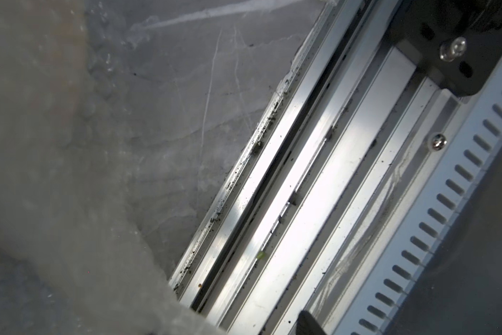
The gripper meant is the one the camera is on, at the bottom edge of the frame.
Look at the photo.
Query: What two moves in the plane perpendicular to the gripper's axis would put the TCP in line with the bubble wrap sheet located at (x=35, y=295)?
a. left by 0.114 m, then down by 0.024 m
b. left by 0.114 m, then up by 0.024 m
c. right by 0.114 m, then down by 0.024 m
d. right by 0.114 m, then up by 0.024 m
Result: a
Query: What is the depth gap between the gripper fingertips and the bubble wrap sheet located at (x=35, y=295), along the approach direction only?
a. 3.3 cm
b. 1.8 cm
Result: a
